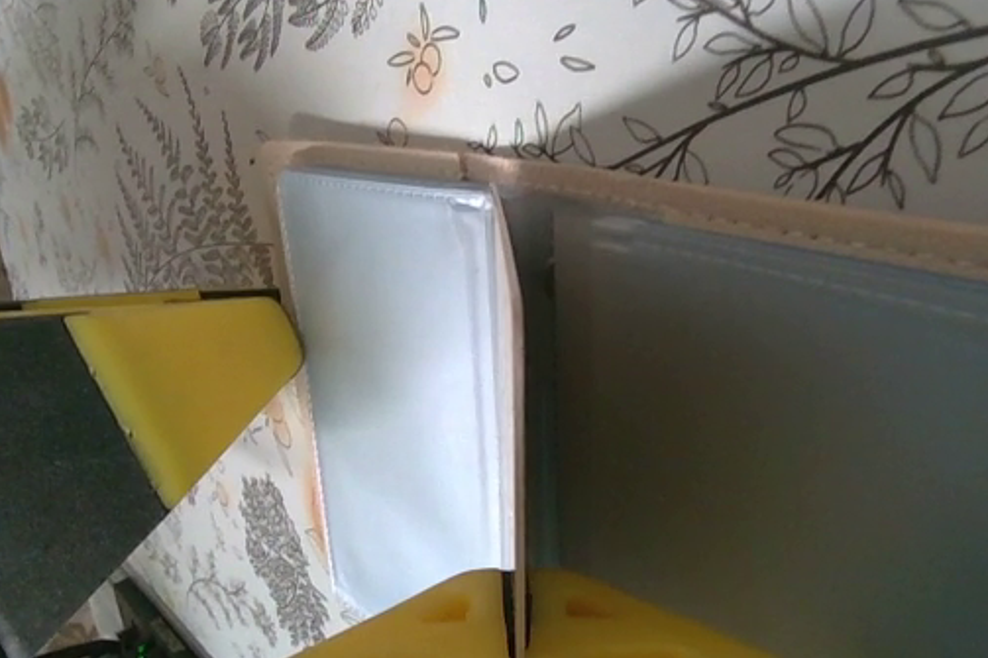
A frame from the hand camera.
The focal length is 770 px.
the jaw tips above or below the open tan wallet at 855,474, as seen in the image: below
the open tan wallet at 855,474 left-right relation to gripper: right
